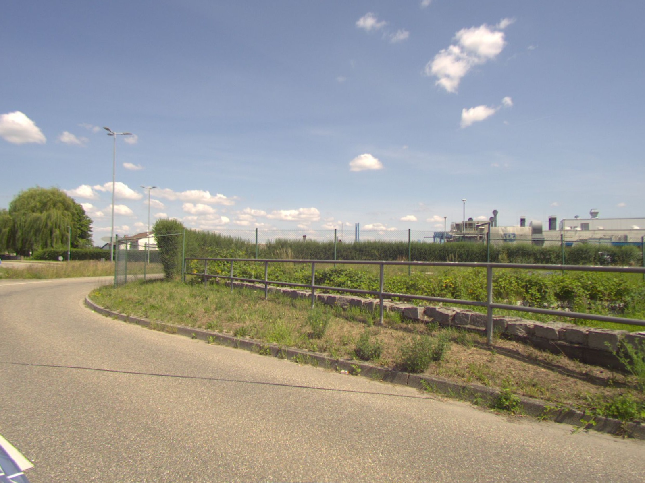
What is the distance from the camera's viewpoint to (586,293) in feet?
47.0

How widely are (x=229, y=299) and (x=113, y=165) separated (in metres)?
24.3

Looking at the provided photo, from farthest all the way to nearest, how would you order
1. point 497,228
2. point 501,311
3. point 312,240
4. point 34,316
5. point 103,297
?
point 497,228 → point 312,240 → point 501,311 → point 103,297 → point 34,316

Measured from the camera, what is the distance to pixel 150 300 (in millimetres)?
11086

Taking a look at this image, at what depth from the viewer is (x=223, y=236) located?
82.5 feet

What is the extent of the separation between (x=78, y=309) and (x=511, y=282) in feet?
44.9

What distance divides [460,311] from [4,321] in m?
11.8

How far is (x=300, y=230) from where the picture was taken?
1490 centimetres

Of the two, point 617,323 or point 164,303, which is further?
point 617,323

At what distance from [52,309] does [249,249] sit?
17.6 metres

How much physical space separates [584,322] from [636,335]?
178 centimetres

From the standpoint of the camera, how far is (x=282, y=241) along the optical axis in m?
30.1

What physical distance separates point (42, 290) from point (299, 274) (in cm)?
1071

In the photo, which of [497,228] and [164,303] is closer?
[164,303]

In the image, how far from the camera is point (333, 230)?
49.1 ft

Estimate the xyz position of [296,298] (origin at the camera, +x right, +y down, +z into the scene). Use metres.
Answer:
(-0.60, 1.24, 9.02)

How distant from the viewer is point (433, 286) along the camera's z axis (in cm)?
1378

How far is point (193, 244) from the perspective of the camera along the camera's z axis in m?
20.9

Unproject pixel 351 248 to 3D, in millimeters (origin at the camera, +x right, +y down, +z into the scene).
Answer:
(2346, 599, 32940)

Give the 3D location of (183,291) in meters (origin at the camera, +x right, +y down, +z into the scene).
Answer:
(-4.27, 1.50, 12.14)

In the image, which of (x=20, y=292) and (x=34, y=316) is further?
(x=20, y=292)

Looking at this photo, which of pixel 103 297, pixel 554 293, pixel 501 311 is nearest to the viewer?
pixel 103 297

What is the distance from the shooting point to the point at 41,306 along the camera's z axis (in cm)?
1081
